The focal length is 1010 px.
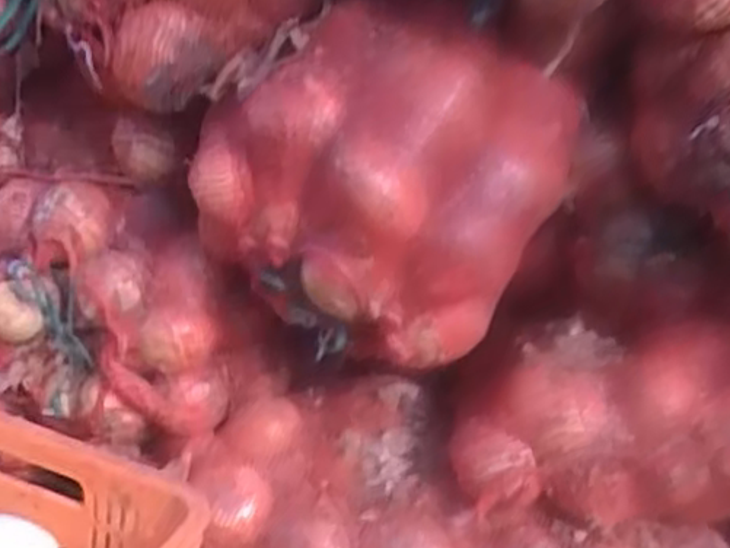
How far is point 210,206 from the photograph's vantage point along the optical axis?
3.129ft

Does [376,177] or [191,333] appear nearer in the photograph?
[376,177]

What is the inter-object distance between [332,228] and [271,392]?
261 mm

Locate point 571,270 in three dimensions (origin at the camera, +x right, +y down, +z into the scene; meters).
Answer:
(0.210, -0.003, 1.027)

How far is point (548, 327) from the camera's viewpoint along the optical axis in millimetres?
1037

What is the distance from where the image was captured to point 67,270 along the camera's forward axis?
3.344 feet

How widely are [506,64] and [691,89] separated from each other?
0.541ft

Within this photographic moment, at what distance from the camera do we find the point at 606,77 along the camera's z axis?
0.965m

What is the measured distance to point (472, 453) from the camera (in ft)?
3.230

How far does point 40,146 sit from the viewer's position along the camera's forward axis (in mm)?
1082

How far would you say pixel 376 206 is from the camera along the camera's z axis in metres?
0.879

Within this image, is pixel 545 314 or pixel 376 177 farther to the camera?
pixel 545 314

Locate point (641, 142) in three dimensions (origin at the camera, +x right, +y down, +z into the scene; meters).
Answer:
(0.259, -0.123, 0.957)

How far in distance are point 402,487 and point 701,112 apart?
466 millimetres

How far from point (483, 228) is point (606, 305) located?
18.0 cm

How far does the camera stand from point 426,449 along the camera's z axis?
108.2 cm

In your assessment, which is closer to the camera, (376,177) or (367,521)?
(376,177)

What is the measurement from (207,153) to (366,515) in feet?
1.283

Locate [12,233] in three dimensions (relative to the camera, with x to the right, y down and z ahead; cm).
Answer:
(-36.2, -4.1, 102.4)

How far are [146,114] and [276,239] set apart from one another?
0.204 m

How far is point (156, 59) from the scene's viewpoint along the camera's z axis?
0.940 metres
